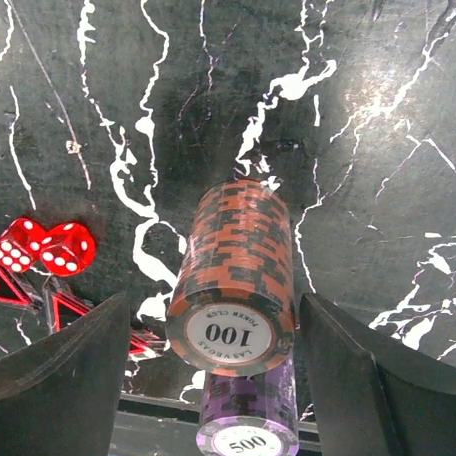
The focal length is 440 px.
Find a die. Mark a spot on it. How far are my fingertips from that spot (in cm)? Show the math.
Where the fingertips would meet: at (197, 295), depth ≈ 14.9 cm
Die: at (15, 250), depth ≈ 18.6 cm
Forward = object depth − fingertip depth = 18.6 − 14.9 = 3.7 cm
Right of the fingertips ≈ -8.0 cm
Down from the fingertips ≈ -1.5 cm
Distance = √(forward² + right² + down²) = √(3.7² + (-8.0)² + (-1.5)²) = 8.9 cm
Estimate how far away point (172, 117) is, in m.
0.16
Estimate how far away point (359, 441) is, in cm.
8.5
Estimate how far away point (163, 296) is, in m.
0.22
